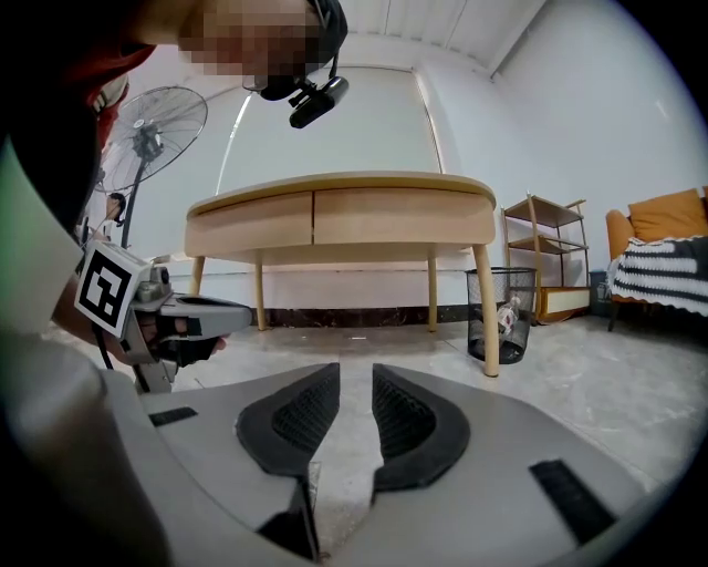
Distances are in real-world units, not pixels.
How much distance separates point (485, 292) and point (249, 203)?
1.926ft

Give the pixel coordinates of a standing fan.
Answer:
(156,134)

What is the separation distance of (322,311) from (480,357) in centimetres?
68.7

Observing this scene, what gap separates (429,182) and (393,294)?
602 mm

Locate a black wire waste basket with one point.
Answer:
(509, 316)

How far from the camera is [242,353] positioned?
47.7 centimetres

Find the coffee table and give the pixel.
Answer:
[337, 183]

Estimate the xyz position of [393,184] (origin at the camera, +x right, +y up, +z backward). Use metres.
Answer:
(0.068, 0.189, -0.301)

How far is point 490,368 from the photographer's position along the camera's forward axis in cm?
31.2

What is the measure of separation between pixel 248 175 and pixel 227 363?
1.27 meters

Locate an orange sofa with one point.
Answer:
[665,218]

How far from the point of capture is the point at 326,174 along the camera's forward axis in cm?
28.8

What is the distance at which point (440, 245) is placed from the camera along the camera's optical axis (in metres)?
0.34

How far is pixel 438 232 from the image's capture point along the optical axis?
31.3cm

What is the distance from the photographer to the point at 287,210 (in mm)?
320

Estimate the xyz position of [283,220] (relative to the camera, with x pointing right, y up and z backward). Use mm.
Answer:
(-158, 124, -321)

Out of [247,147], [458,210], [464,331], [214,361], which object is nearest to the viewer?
[458,210]

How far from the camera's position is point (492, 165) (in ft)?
2.85

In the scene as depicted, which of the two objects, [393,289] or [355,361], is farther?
[393,289]

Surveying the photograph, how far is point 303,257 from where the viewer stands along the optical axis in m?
0.52

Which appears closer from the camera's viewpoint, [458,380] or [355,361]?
[458,380]
